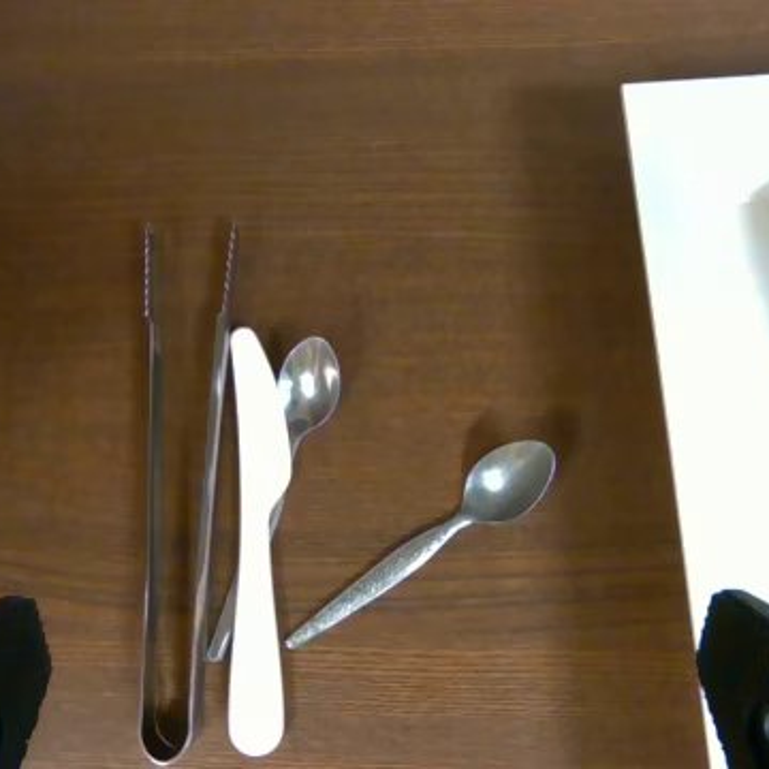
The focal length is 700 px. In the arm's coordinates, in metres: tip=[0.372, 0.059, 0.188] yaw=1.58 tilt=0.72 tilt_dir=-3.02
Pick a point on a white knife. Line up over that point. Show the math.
White knife: pixel (263, 441)
Going straight down, the gripper lands at: (420, 590)
Error right in the picture ≈ -0.066 m
Error up in the picture ≈ 0.061 m
Picture right, in the arm's axes = (cos(yaw), sin(yaw)) = (cos(1.58), sin(1.58)) = (-0.009, 1.000)
Picture up, in the arm's axes = (-sin(yaw), cos(yaw)) = (-1.000, -0.009)
Move = error right × picture right + error up × picture up = -0.066 × (-0.009, 1.000) + 0.061 × (-1.000, -0.009) = (-0.060, -0.067) m
Goal = tip + move = (0.372, 0.059) + (-0.060, -0.067) = (0.312, -0.008) m
Distance to move = √((-0.060)² + (-0.067)²) = 0.090 m
Already lined up (within 0.02 m)? 0.090 ≥ 0.02, so no
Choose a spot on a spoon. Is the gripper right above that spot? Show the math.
Spoon: pixel (511, 473)
Going straight down, the gripper lands at: (420, 590)
Error right in the picture ≈ 0.037 m
Error up in the picture ≈ 0.046 m
Picture right, in the arm's axes = (cos(yaw), sin(yaw)) = (cos(1.58), sin(1.58)) = (-0.009, 1.000)
Picture up, in the arm's axes = (-sin(yaw), cos(yaw)) = (-1.000, -0.009)
Move = error right × picture right + error up × picture up = 0.037 × (-0.009, 1.000) + 0.046 × (-1.000, -0.009) = (-0.046, 0.037) m
Goal = tip + move = (0.372, 0.059) + (-0.046, 0.037) = (0.326, 0.096) m
Distance to move = √((-0.046)² + 0.037²) = 0.059 m
Lined up (within 0.02 m)? 0.059 ≥ 0.02, so no
